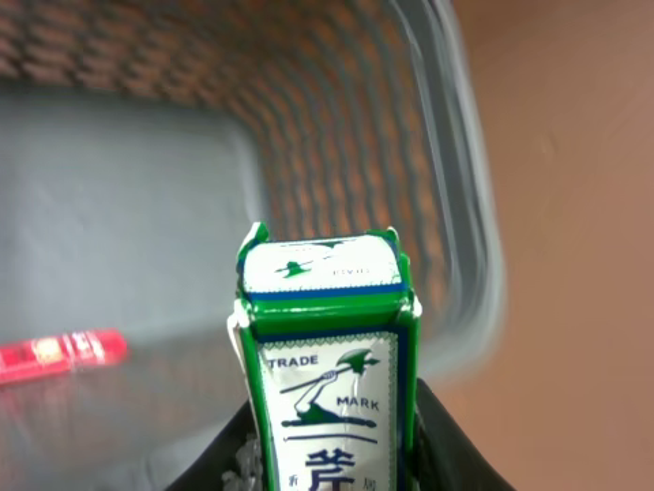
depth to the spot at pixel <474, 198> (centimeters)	32
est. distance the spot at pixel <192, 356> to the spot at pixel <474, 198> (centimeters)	27
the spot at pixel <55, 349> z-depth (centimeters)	33
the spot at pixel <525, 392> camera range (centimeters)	48
